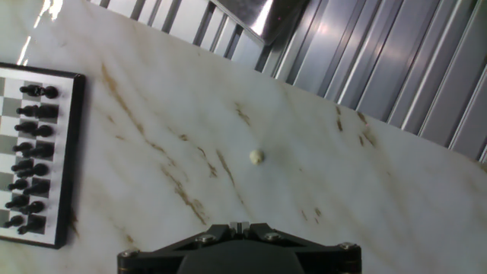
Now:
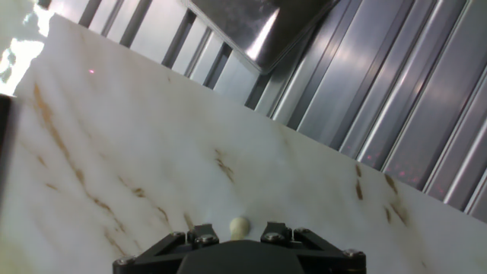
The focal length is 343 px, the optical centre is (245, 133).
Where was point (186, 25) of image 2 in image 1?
[208, 13]
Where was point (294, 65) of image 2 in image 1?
[288, 38]
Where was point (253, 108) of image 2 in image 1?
[260, 71]
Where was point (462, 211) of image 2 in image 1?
[416, 134]
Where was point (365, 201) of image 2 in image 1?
[344, 132]
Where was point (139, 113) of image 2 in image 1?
[179, 80]
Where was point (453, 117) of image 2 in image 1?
[405, 67]
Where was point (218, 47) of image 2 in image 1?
[232, 28]
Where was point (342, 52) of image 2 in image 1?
[322, 25]
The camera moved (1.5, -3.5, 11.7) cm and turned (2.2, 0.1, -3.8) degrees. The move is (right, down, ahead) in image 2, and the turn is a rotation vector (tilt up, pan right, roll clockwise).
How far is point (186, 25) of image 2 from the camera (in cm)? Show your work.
In image 1: (208, 13)
Lens distortion: small
Corrected for the turn = (208, 13) rotated by (-2.2, -0.1, 3.8) degrees = (215, 25)
Disparity in x = 215 − 186 = 29 px
Pixels from centre = 215 − 245 = -30 px
Depth = (focal length × move right − pixels from centre × move ahead) ÷ disparity = (343 × 1.5 − (-30) × 11.7) ÷ 29 = (514.5 − (-351)) ÷ 29 = 865.5 ÷ 29 = 29.8 cm
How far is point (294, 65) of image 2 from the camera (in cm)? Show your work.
In image 1: (288, 38)
Lens distortion: small
Corrected for the turn = (288, 38) rotated by (-2.2, -0.1, 3.8) degrees = (293, 55)
Disparity in y = 55 − 65 = -10 px
Pixels from centre = 55 − 133 = -78 px
Depth = (focal length × move down − pixels from centre × move ahead) ÷ disparity = (343 × (-3.5) − (-78) × 11.7) ÷ (-10) = (-1200.5 − (-912.6)) ÷ (-10) = -287.9 ÷ (-10) = 28.8 cm
